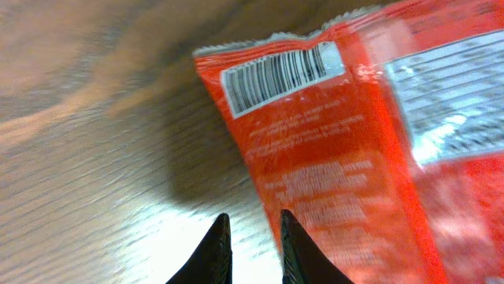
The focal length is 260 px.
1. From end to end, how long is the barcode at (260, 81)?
2.1 inches.
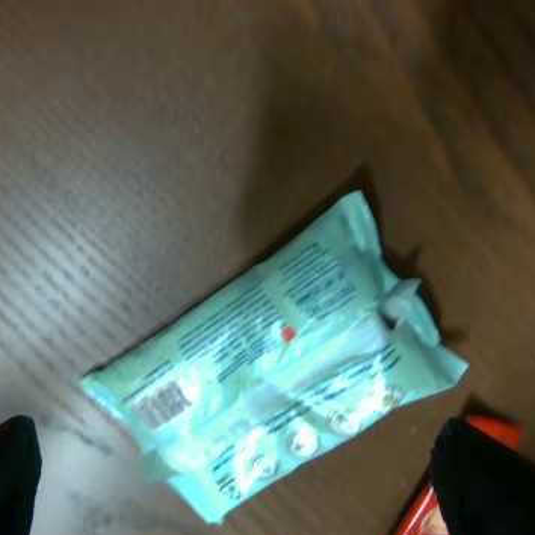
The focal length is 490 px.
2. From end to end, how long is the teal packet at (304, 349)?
5.2 inches.
